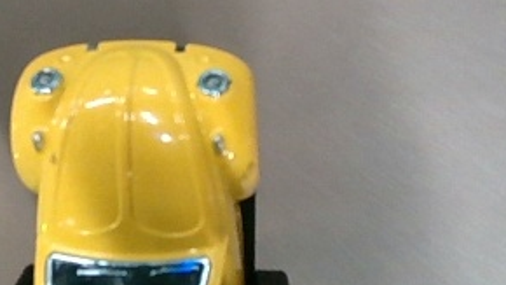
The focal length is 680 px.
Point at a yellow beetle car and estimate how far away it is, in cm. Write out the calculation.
Pixel: (131, 132)
Endpoints: (36, 268), (241, 256)
Size in the image = √((241 − 36)² + (268 − 256)²) = 205 px
Physical size ≈ 3.8 cm
Distance from the camera = focal length × physical size ÷ size in the image = 680 × 3.8 ÷ 205 = 12.6 cm
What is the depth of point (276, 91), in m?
0.19
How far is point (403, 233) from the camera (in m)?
0.20
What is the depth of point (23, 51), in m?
0.20
